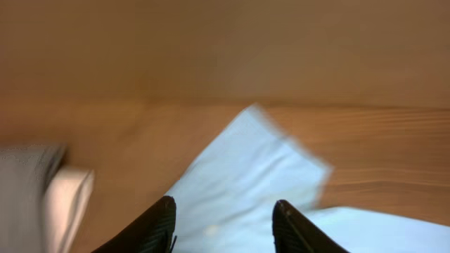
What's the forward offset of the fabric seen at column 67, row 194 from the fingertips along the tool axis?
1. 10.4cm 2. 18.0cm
2.

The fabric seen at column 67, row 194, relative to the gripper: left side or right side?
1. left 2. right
1.

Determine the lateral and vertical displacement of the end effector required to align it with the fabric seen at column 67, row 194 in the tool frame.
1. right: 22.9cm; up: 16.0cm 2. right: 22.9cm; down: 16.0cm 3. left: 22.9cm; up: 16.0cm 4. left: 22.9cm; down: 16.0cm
4.

